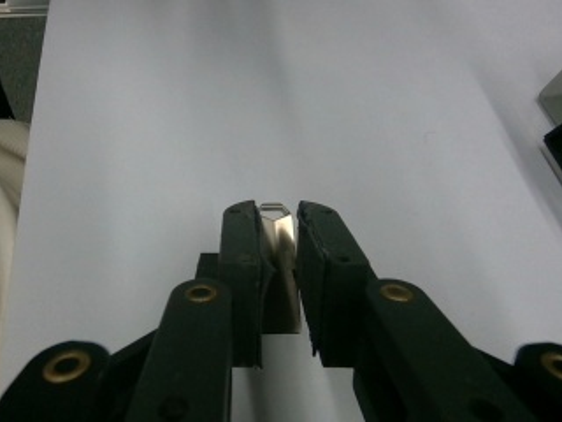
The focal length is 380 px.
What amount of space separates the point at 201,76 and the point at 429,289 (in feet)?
0.39

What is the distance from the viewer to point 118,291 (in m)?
0.11

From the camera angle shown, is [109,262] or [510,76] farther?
[510,76]

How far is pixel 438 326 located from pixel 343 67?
132 mm

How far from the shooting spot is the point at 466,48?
0.18 metres

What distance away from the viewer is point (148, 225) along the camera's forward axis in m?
0.12

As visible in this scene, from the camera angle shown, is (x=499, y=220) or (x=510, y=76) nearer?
(x=499, y=220)

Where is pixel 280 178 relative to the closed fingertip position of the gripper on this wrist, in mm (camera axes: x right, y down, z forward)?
(1, -18, 25)

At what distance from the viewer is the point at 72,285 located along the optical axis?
0.365 ft

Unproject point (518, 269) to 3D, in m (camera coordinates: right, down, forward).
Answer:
(0.078, 0.019, 0.133)

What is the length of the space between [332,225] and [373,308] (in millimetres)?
23

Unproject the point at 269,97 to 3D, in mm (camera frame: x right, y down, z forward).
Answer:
(-5, -46, 155)

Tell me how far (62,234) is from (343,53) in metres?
0.14

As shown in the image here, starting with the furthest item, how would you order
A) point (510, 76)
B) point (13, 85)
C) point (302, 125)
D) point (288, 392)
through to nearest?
point (13, 85) → point (510, 76) → point (302, 125) → point (288, 392)

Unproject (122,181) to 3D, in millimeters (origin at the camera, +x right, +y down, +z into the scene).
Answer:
(-56, -10, 130)

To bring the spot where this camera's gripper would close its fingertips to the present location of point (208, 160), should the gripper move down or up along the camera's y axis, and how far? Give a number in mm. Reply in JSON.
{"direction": "up", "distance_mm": 25}

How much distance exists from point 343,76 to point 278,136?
44 mm

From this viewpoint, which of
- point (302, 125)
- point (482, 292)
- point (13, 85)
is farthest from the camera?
point (13, 85)

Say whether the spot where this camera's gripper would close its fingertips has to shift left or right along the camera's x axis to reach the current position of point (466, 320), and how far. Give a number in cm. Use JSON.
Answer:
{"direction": "right", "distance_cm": 5.8}

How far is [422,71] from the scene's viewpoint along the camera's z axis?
171 mm

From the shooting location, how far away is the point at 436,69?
0.567 ft

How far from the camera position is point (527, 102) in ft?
0.56

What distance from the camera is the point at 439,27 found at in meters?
0.19

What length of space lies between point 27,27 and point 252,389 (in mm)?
1264

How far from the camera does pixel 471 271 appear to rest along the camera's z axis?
130 millimetres

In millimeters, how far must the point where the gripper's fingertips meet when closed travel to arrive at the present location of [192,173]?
42

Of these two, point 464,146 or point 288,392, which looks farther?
point 464,146
